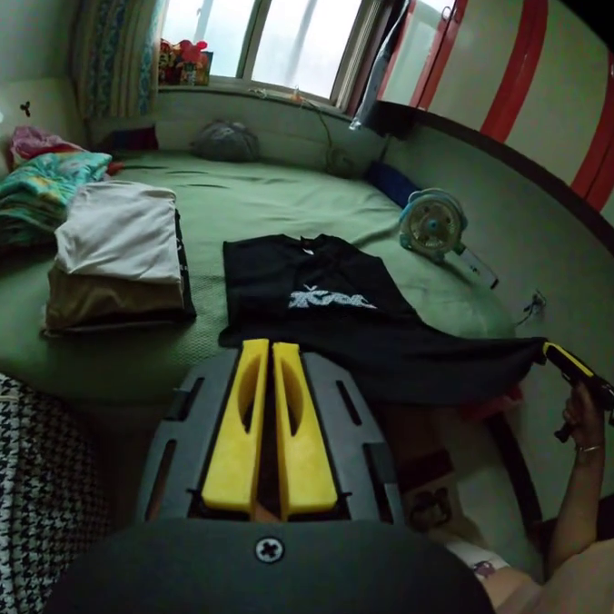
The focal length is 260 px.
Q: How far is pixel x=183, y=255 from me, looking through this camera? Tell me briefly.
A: I'd estimate 26.7 inches.
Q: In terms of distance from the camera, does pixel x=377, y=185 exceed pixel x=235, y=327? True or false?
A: True
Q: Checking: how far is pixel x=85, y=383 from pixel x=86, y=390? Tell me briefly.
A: 0.7 inches
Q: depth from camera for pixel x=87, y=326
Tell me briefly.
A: Pixel x=87, y=326 sits about 16.9 inches away.
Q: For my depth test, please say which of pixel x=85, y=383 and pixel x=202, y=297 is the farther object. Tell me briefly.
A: The more distant is pixel x=202, y=297.
